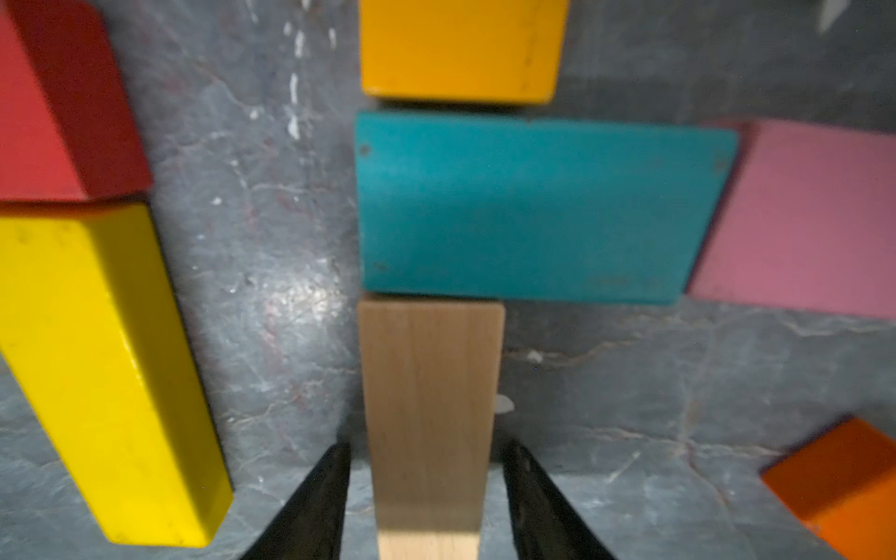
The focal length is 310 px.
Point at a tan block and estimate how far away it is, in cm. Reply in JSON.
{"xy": [429, 411], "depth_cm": 7.3}
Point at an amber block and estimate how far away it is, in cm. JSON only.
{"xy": [461, 48], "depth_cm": 4.5}
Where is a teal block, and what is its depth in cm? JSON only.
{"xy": [534, 208], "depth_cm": 5.3}
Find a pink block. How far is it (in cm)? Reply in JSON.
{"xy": [805, 218], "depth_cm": 5.4}
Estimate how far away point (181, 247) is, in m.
0.072
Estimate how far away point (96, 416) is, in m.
0.073
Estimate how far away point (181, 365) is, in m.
0.079
